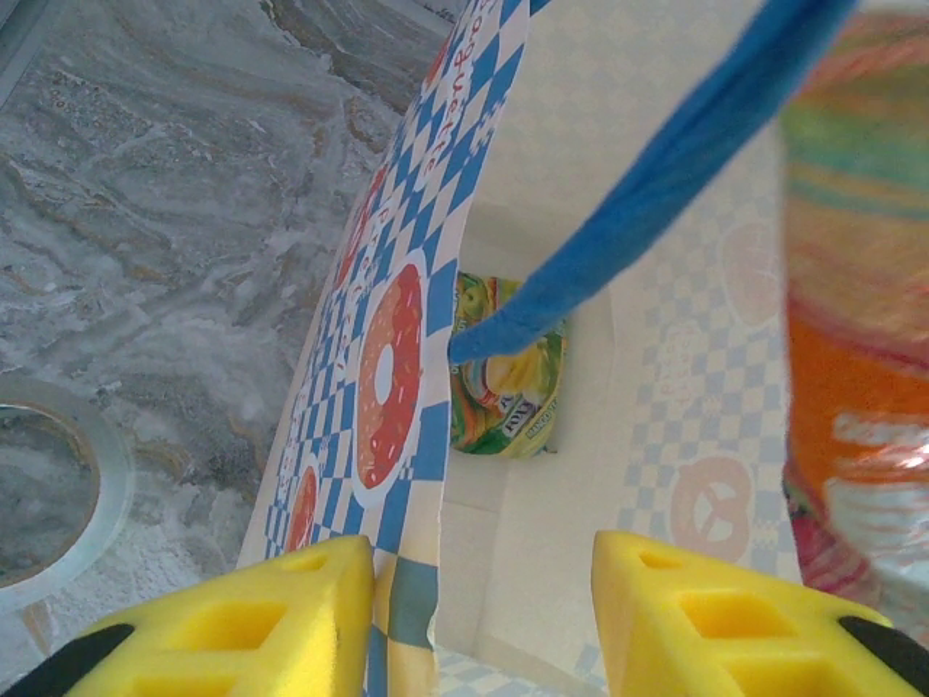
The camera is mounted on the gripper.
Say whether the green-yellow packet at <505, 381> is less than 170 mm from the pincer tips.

no

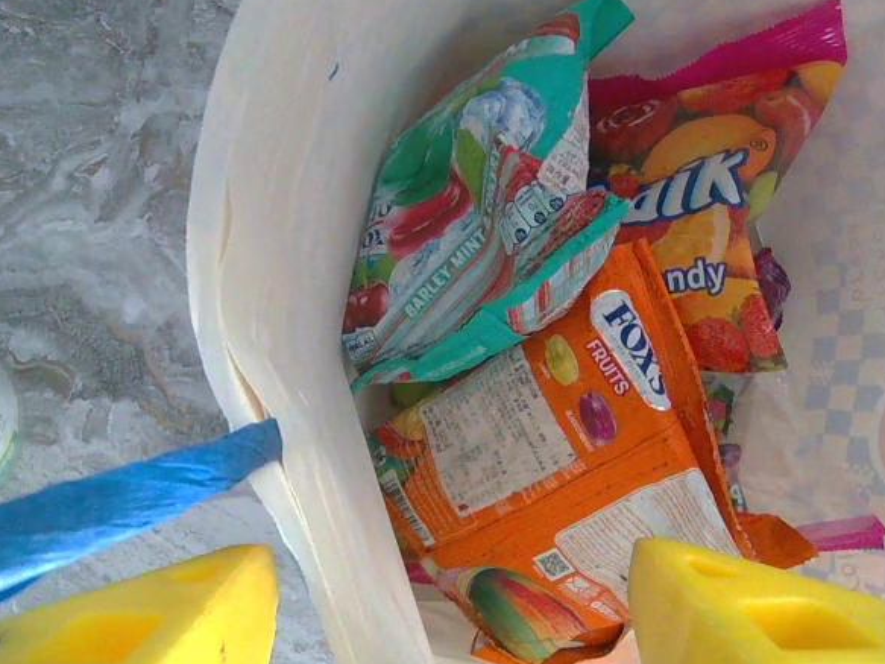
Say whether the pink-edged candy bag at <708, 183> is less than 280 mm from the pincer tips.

yes

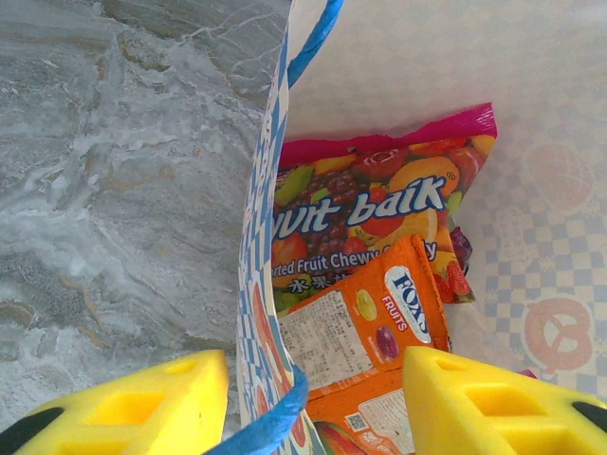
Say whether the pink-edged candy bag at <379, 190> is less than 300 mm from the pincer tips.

yes

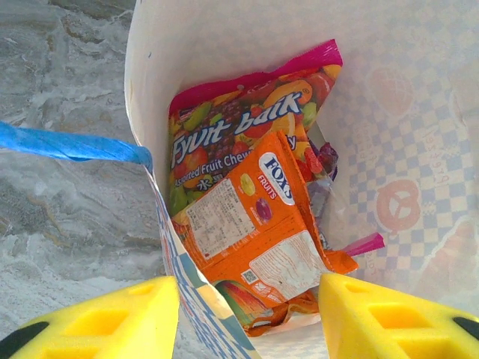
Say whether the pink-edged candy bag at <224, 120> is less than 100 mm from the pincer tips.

no

